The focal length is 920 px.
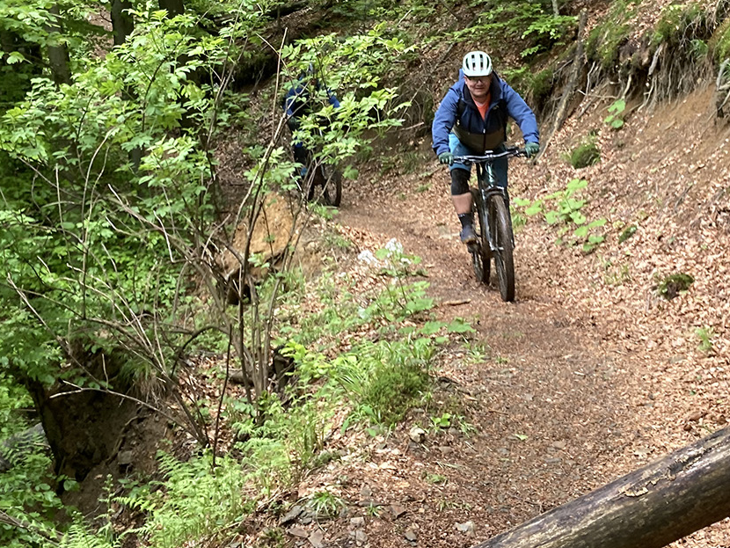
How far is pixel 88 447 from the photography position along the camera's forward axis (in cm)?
1112

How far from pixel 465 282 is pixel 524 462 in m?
3.93

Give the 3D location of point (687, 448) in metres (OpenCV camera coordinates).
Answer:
(1.57, 0.83, 4.55)

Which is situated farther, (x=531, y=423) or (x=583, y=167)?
(x=583, y=167)

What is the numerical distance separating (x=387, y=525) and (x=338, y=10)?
14800mm

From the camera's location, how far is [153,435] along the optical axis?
10267mm

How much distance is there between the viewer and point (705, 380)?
7001 millimetres

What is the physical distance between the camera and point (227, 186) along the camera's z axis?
1535 cm

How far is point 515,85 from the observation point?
1582 cm

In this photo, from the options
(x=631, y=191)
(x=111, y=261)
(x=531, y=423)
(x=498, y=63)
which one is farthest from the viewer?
(x=498, y=63)

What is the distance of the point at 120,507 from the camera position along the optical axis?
29.2 ft

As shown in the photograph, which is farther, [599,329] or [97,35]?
[97,35]

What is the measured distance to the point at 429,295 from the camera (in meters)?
9.19

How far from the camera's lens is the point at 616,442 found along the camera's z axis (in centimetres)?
629

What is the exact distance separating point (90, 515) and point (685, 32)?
30.2 ft

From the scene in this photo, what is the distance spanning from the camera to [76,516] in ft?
29.2

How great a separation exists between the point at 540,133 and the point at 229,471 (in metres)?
10.2

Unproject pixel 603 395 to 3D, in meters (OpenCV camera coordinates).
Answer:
(1.82, 0.90, 7.10)

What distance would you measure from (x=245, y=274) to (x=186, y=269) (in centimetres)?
46

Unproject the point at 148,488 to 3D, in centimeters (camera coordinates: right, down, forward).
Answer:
(-165, 160, 734)

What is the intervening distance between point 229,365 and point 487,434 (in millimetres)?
1986

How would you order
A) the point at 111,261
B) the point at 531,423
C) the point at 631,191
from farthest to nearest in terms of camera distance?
the point at 631,191, the point at 111,261, the point at 531,423

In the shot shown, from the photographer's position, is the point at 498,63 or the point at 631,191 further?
the point at 498,63
